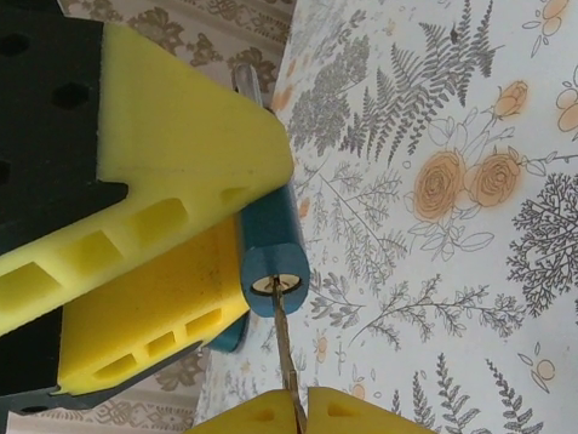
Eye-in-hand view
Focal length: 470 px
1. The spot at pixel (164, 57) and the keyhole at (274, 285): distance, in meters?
approx 0.05 m
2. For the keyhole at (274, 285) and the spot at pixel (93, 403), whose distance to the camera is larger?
Farther: the spot at pixel (93, 403)
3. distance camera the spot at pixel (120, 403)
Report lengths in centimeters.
Approximately 61 cm.
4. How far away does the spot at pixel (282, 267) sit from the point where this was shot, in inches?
Around 4 in.
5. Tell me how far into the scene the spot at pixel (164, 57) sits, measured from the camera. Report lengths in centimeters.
It's 9 cm away.
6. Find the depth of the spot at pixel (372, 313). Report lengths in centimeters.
It's 28 cm away.
